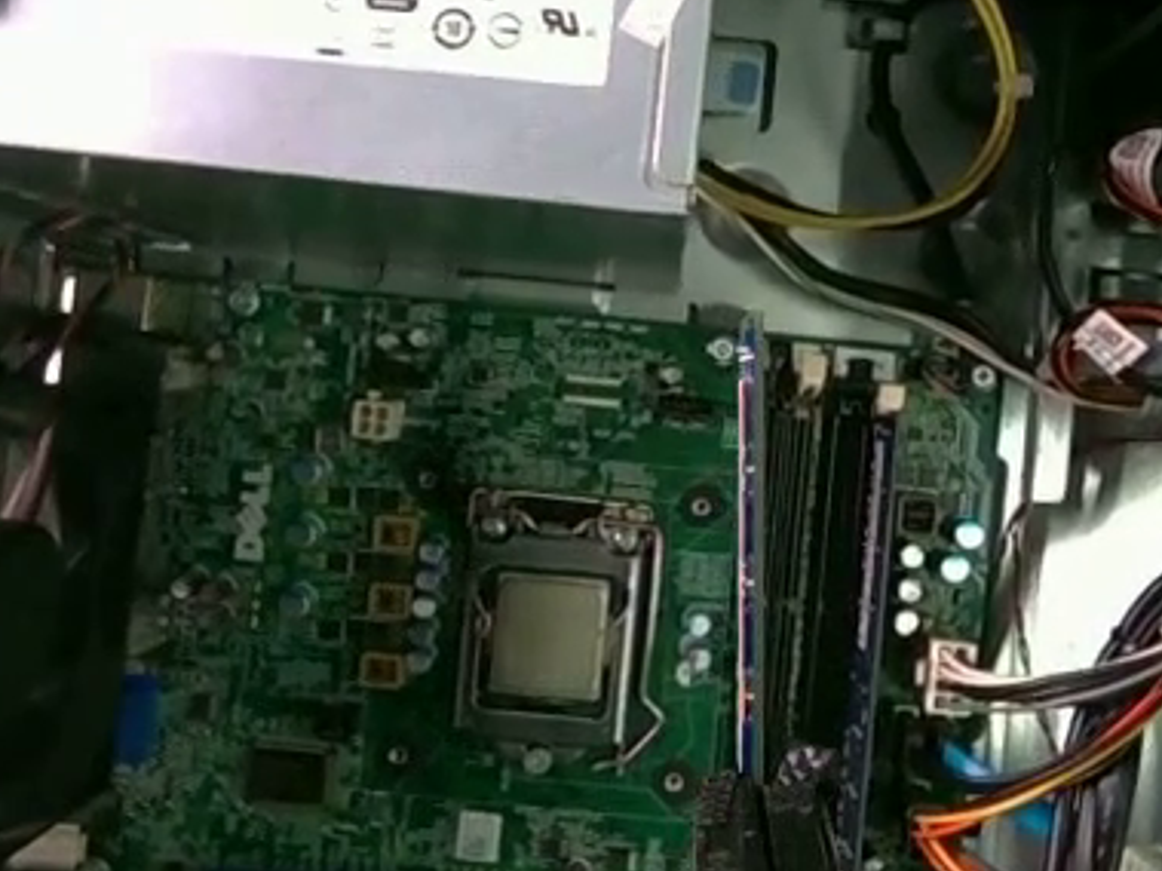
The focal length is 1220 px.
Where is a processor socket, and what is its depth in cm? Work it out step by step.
Location: (562, 568)
Endpoints: (549, 746), (568, 499)
Size in the image = √((568 - 549)² + (746 - 499)²) = 248 px
Actual size ≈ 6.6 cm
Distance from the camera = focal length · actual size / size in the image = 1220 · 6.6 / 248 = 32.5 cm
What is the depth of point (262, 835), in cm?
32.6
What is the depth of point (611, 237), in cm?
23.5
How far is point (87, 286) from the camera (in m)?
0.281
